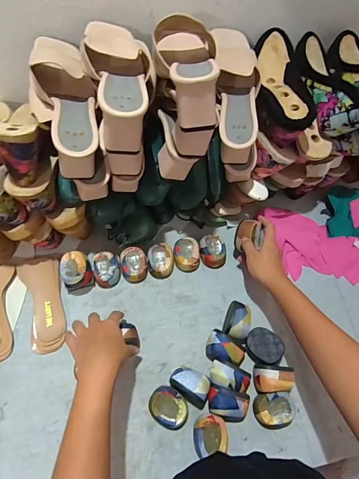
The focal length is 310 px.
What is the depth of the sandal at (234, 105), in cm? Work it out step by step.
Endpoints: (232, 29), (243, 165)
Physical size ≈ 22.7 cm
Size in the image = √((243 - 232)² + (165 - 29)²) = 136 px
Depth = focal length · physical size / size in the image = 310 · 22.7 / 136 = 51.7 cm
